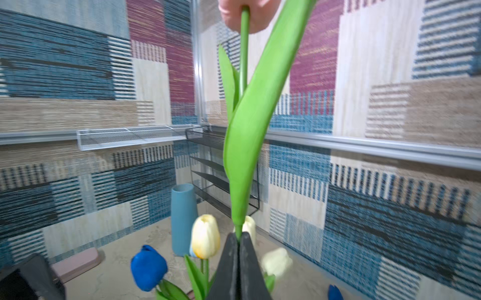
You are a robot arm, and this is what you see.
Which of the green stem at pixel (246, 13) or the blue tulip at pixel (149, 269) would a right-to-left scan of the image pass over first? Format: JSON
Answer: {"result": "the green stem"}
Suppose the camera faces due south. Is the green stem at pixel (246, 13) on the east or west side of the blue tulip at pixel (149, 269)? Format: JSON
Answer: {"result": "west"}
Trimming the image from the bottom edge upward, which of the blue tulip at pixel (149, 269) or the green stem at pixel (246, 13) stays visible longer? Format: JSON
Answer: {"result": "the green stem"}
